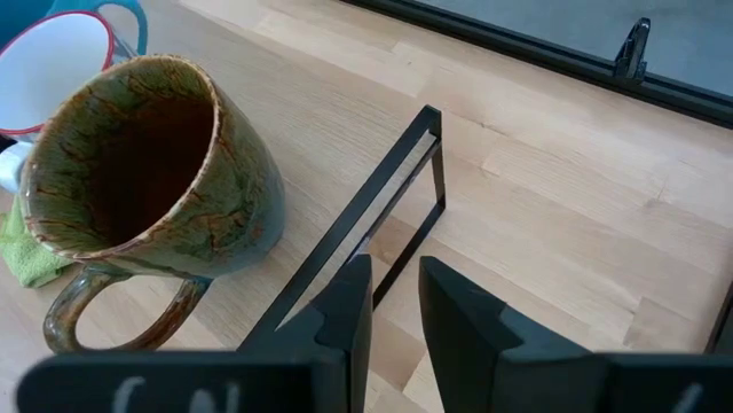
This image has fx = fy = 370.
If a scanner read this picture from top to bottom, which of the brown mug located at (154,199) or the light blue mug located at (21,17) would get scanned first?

The light blue mug.

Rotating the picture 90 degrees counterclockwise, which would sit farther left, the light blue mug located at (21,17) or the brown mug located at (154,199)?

The light blue mug.

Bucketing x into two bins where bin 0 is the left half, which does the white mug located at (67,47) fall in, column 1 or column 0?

Column 0.

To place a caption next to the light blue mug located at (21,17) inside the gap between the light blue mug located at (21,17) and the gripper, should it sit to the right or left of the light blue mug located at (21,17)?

Right.

